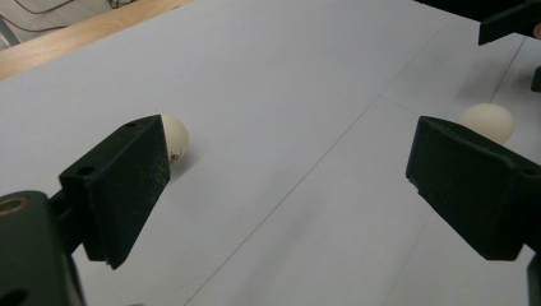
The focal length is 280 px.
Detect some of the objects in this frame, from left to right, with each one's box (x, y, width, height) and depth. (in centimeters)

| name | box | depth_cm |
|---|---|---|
| white ball | [161, 113, 28, 54] | 20.7 |
| white ball | [458, 103, 56, 41] | 22.5 |

